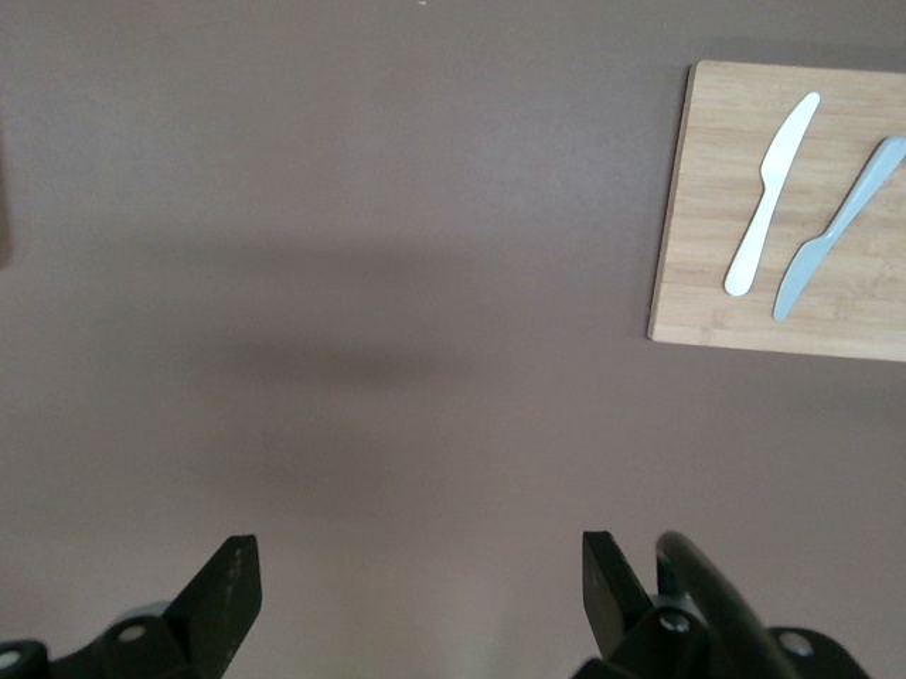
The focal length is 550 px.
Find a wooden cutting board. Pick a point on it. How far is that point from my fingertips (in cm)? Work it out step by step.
Where the fingertips would meet: at (420, 541), depth ≈ 16.4 cm
Wooden cutting board: at (847, 311), depth ≈ 48.7 cm
Ahead = object depth − fingertip depth = 48.7 − 16.4 = 32.3 cm
Right of the fingertips ≈ 36.2 cm
Down from the fingertips ≈ -8.7 cm
Straight-line distance = √(ahead² + right² + down²) = √(32.3² + 36.2² + (-8.7)²) = 49.3 cm
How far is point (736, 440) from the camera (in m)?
0.533
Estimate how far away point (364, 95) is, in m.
0.467
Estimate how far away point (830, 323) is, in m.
0.490
